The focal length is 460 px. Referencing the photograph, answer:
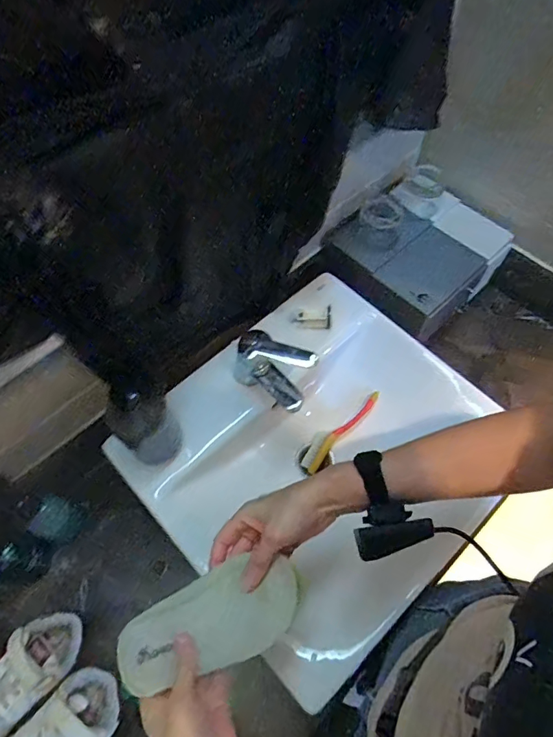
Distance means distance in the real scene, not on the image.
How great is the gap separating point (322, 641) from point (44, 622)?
1.152 feet

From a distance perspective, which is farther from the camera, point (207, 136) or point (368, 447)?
point (368, 447)

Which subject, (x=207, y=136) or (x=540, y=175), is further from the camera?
(x=540, y=175)

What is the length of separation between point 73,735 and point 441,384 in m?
0.631

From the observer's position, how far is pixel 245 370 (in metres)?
0.686

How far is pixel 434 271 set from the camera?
0.783 metres

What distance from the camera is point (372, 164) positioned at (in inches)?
30.74

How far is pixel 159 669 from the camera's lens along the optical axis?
0.414 meters

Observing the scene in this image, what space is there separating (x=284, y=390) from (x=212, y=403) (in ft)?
0.395

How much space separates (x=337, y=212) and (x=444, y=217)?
0.643 ft

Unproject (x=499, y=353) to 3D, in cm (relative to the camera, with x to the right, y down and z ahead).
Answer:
(40.1, -2.7, 83.2)

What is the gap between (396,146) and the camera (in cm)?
73.8

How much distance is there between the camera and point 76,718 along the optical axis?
1.690 ft

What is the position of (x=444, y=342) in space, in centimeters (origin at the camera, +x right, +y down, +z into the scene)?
(30.8, -4.8, 84.8)

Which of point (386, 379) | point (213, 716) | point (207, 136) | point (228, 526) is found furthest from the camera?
point (386, 379)

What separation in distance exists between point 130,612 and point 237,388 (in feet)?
1.172

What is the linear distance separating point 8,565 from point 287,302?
53.7 centimetres

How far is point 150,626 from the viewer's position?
434 mm

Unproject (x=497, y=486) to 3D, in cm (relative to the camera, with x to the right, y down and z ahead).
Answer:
(19.9, 10.6, 41.6)

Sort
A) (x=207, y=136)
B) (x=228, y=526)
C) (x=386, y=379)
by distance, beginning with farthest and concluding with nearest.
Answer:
(x=386, y=379) > (x=207, y=136) > (x=228, y=526)

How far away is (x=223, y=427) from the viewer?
68.0 centimetres

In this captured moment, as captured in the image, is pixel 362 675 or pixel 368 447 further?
pixel 368 447

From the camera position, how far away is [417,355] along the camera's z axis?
69.6cm
